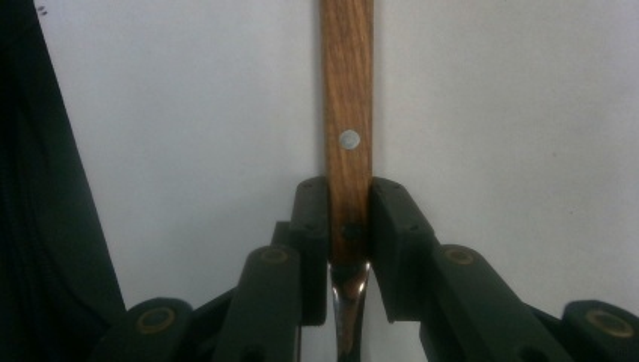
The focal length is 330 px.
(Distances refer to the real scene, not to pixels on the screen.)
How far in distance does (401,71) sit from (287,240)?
6.7 centimetres

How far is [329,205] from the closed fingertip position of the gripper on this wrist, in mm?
25

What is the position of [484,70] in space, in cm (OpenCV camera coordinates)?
(5.5, -3.7, 10.8)

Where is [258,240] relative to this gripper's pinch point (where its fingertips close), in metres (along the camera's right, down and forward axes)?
(-0.030, 0.014, 0.000)

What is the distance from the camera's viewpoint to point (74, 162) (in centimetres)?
10.9

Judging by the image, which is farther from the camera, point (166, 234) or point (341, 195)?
point (166, 234)

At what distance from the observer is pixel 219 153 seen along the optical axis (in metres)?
0.109

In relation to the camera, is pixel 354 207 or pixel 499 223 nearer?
pixel 354 207

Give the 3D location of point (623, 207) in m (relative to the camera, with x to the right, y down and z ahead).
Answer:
(0.105, 0.009, 0.112)

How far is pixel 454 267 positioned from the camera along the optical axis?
6.5cm

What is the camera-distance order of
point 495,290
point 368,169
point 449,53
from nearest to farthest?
point 495,290, point 368,169, point 449,53

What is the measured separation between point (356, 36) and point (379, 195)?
0.130 feet

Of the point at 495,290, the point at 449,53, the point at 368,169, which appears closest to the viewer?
the point at 495,290

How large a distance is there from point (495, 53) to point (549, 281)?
8.1cm

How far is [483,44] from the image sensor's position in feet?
0.350

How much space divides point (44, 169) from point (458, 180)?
5.50 inches

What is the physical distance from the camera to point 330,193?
0.088m

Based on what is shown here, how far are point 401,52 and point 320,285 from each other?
0.257 feet

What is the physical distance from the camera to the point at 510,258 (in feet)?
0.373

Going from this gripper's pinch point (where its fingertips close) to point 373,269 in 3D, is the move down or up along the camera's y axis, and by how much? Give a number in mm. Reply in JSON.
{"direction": "down", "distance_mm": 17}

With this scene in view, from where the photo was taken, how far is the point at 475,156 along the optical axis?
0.361 ft

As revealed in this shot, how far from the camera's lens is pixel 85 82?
106mm

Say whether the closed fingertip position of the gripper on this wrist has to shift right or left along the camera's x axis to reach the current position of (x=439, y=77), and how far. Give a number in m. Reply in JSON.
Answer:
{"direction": "right", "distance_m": 0.031}

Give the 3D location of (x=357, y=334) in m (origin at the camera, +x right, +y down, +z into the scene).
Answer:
(0.011, 0.044, 0.093)

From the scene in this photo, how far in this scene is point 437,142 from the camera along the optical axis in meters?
0.110

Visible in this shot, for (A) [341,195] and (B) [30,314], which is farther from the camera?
(B) [30,314]
